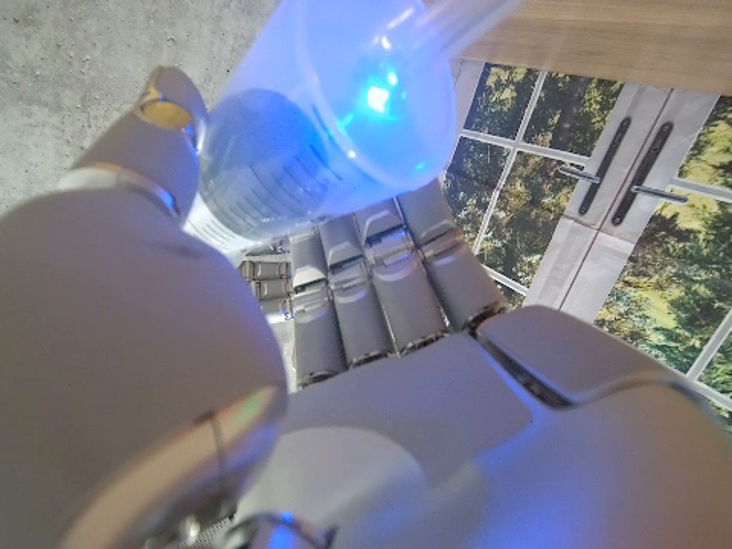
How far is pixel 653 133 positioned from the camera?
0.451m

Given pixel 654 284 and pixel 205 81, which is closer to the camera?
pixel 654 284

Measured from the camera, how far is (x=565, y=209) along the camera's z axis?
0.526 metres

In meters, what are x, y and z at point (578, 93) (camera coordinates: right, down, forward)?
(0.313, -0.244, 0.514)

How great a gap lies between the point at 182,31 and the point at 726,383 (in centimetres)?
95.3

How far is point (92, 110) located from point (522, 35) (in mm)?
703

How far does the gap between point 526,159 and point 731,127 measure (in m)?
0.227

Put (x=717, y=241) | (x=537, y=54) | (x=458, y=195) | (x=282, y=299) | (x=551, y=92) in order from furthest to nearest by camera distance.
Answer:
(x=458, y=195) → (x=551, y=92) → (x=537, y=54) → (x=717, y=241) → (x=282, y=299)

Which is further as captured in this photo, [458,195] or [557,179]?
[458,195]

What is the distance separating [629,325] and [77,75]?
36.40 inches

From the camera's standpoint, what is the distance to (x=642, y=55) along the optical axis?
0.386 meters

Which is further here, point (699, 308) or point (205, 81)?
point (205, 81)

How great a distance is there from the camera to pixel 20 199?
586 millimetres

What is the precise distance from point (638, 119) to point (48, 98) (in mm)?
893

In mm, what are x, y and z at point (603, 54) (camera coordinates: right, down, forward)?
(281, -240, 416)

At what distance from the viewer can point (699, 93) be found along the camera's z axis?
421mm

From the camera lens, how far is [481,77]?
0.628 m

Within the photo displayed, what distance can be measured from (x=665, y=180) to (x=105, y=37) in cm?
86.6

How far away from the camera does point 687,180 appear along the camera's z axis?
428 mm

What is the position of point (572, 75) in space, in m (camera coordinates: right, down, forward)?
(0.307, -0.272, 0.520)

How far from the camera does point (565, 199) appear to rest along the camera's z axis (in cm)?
52.6

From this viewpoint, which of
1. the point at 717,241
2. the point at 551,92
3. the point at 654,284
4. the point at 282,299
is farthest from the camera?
the point at 551,92

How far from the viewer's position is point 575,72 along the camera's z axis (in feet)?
1.659
